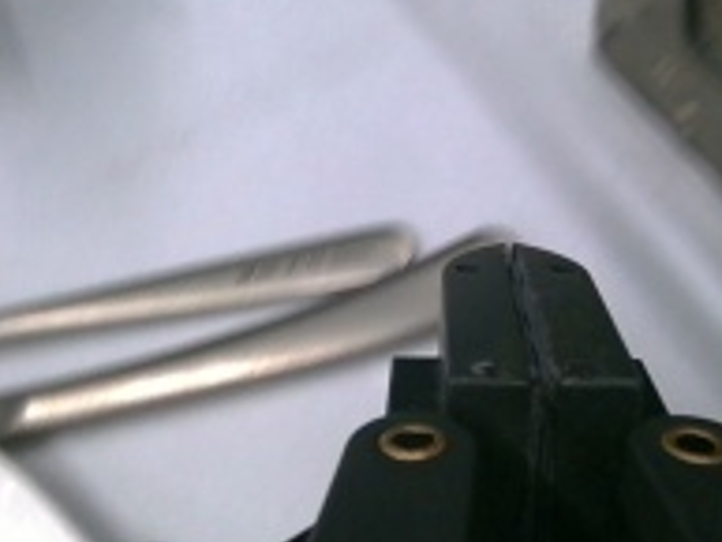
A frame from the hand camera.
(1) What's the camera's distance to point (637, 61)?
Solution: About 0.172 m.
(2) How far off is point (447, 442) from whoever took this picture?
Solution: About 0.069 m.
(3) Depth to point (645, 244), please.
Solution: About 0.166 m.
(4) Is point (574, 454) or point (424, 293) the nearer one?
Solution: Point (574, 454).
(5) please estimate depth for point (155, 439)
Solution: About 0.168 m.
(6) Find the distance between point (203, 35) and the camera.
Solution: About 0.222 m.
